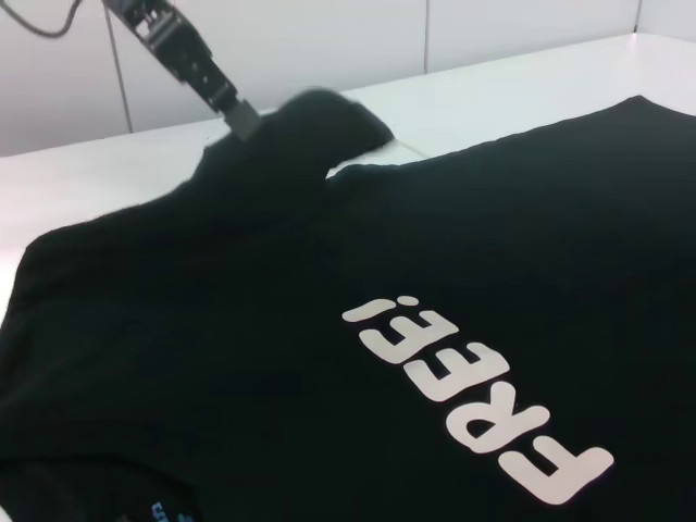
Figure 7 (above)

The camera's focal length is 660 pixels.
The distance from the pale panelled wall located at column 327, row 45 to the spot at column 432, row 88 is 14.4 cm.
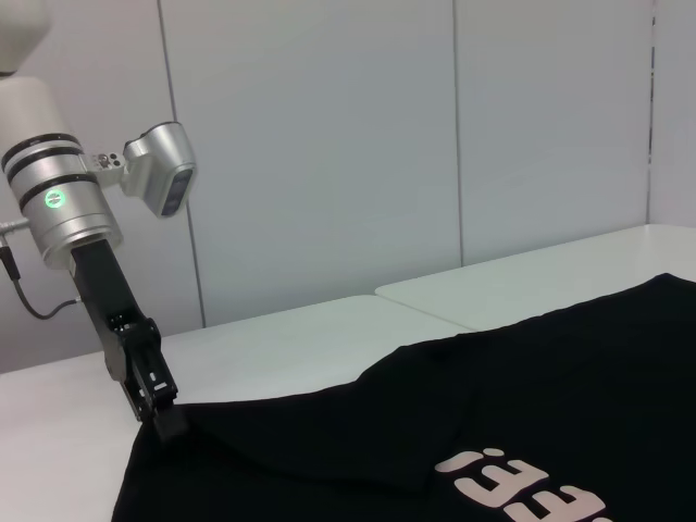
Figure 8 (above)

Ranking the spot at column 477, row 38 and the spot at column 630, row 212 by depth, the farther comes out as the spot at column 630, row 212.
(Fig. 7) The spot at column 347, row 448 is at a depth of 30.7 cm.
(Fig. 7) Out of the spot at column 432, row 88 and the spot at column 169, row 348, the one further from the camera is the spot at column 432, row 88.
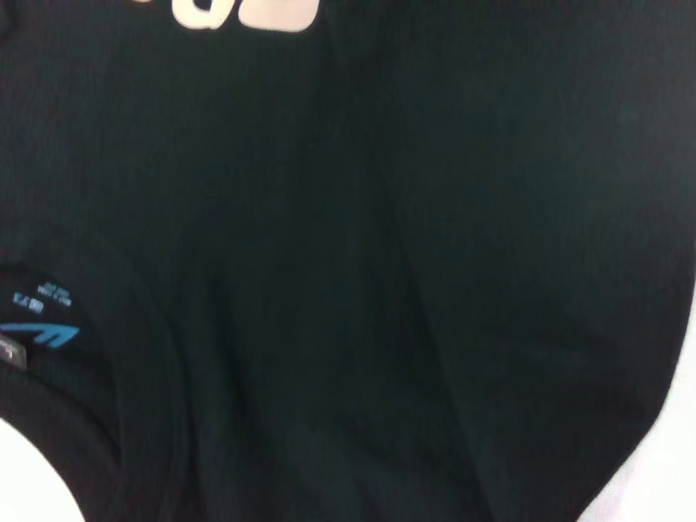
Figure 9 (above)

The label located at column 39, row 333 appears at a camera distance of 27.5 cm.
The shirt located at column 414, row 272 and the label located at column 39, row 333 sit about 16.1 cm from each other.
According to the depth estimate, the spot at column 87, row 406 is 26.1 cm from the camera.
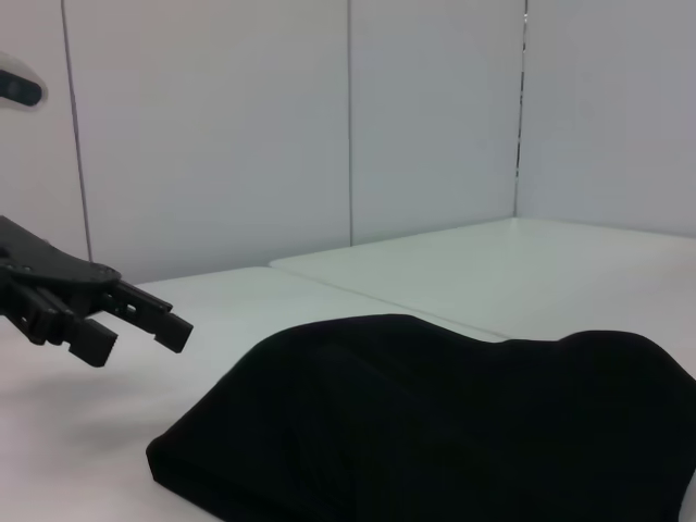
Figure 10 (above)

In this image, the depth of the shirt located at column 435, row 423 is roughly 40.9 cm.
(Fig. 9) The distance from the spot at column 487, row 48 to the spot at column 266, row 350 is 13.1 cm.
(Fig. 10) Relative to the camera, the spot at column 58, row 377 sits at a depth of 53.4 cm.
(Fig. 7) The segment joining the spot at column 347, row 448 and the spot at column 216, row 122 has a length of 53.8 cm.
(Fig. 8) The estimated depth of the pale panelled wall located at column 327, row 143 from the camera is 88.0 cm.
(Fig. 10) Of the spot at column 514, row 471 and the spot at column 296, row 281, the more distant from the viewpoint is the spot at column 296, row 281.
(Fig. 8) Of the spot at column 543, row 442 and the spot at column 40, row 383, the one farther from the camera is the spot at column 40, row 383.
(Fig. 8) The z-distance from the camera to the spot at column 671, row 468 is 41.1 cm.
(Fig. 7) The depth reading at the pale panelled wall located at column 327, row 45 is 83.8 cm.
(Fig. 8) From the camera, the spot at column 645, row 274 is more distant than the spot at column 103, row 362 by 16.2 cm.
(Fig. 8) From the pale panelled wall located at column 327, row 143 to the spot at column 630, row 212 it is 58.1 cm.
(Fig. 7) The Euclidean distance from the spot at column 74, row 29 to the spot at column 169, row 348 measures 47.8 cm.
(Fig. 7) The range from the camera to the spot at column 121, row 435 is 31.8 cm.
